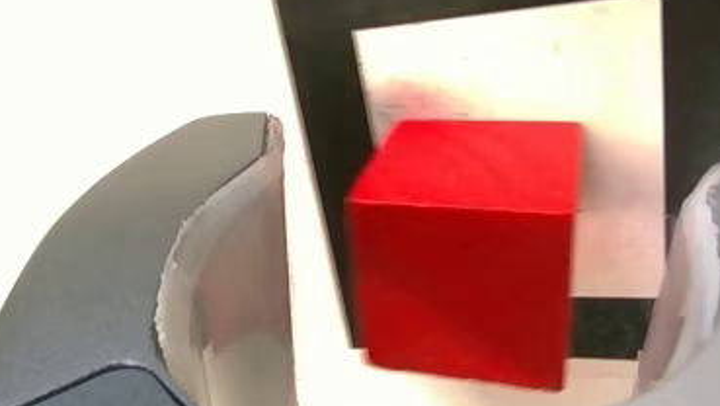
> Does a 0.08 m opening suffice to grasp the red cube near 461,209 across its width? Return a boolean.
True
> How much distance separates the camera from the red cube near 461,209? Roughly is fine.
Approximately 5 in.
